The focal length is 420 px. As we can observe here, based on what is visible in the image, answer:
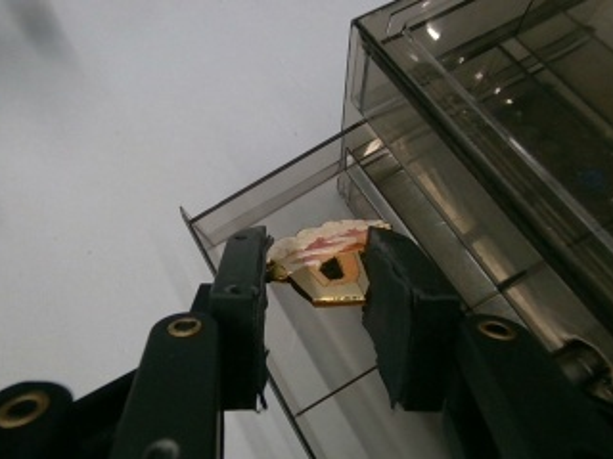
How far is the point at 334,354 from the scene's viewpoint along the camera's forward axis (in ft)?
0.606

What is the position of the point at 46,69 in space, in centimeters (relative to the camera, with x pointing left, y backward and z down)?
(17.1, -26.0, -10.5)

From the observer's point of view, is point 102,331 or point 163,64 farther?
point 163,64

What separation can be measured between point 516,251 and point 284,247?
59mm

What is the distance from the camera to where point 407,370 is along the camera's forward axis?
0.243 feet

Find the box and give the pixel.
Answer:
(539,123)

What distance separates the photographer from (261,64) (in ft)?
0.823

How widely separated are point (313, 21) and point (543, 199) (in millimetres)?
212

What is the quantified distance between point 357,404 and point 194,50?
22.4 cm

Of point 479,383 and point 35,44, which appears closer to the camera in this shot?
point 479,383

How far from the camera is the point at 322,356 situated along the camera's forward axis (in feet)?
0.606

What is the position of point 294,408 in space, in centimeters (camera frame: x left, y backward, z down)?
(0.6, -17.8, 7.7)

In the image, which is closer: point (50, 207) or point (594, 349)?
point (594, 349)

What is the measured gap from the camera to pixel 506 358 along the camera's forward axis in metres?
0.063

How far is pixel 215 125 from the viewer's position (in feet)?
0.773

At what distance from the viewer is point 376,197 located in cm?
20.4

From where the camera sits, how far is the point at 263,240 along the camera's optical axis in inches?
3.70

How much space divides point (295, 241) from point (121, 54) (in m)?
0.235
